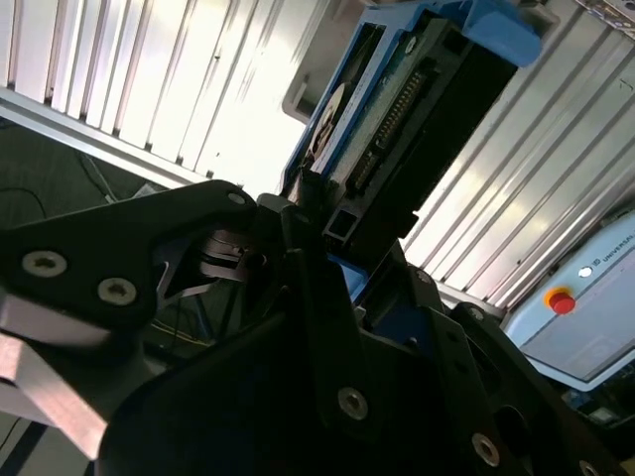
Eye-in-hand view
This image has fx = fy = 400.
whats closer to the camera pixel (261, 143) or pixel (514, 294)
pixel (261, 143)

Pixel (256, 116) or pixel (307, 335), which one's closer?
pixel (307, 335)

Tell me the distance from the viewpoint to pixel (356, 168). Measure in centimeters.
11.7 centimetres

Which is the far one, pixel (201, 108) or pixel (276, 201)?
pixel (201, 108)

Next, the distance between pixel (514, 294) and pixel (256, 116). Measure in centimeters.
45.0 centimetres

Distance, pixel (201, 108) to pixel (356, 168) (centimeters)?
39.2 centimetres

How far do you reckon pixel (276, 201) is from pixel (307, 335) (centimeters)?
6.1 centimetres

